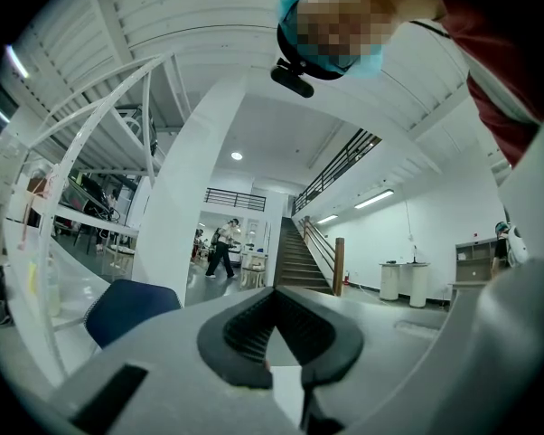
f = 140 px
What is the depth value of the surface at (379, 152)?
1931 mm.
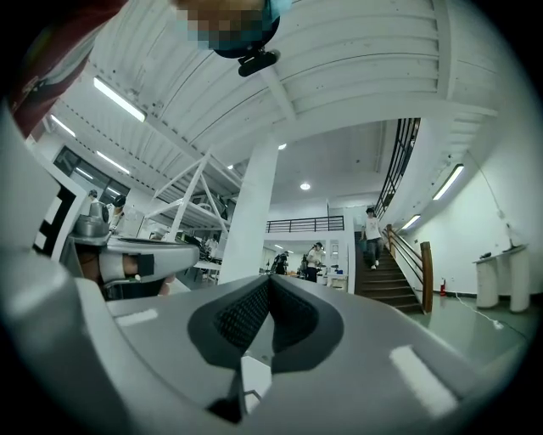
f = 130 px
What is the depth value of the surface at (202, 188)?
1427 mm.
